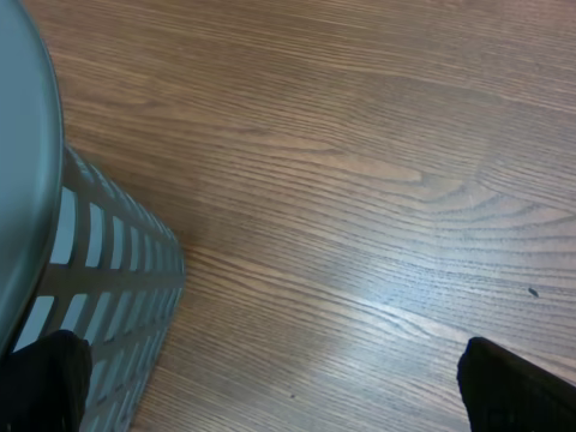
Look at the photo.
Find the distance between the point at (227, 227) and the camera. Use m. I'd say 0.359 metres.
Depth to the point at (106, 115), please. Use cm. 38.6 centimetres.
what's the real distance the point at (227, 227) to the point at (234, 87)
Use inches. 5.5 inches
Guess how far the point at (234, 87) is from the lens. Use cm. 38.4 centimetres.
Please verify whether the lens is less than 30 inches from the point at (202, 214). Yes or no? Yes.
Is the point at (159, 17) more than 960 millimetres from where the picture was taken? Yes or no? No.
